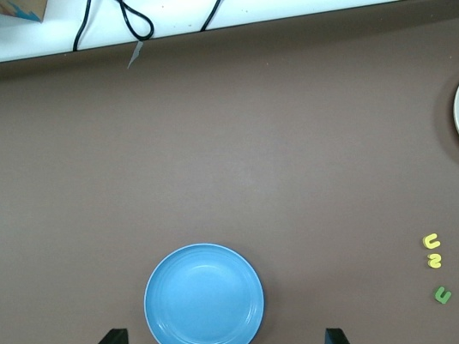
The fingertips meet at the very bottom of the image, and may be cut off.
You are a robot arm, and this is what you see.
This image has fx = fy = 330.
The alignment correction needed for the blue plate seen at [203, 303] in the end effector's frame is 67 millimetres left and 132 millimetres down.
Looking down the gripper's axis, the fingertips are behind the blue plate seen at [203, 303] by 392 millimetres.
